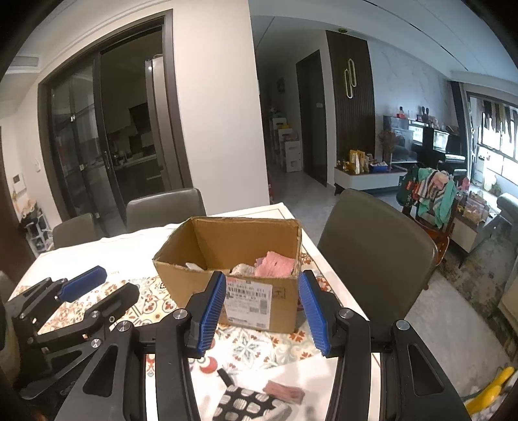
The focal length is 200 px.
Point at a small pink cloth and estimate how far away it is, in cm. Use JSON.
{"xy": [285, 392], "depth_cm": 19.6}
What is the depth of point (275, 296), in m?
0.26
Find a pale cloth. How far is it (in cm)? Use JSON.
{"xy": [243, 269], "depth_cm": 35.4}
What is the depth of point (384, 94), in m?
2.00
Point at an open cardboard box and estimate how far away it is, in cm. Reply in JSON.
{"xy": [246, 291], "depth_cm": 26.2}
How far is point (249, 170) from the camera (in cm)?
150.6
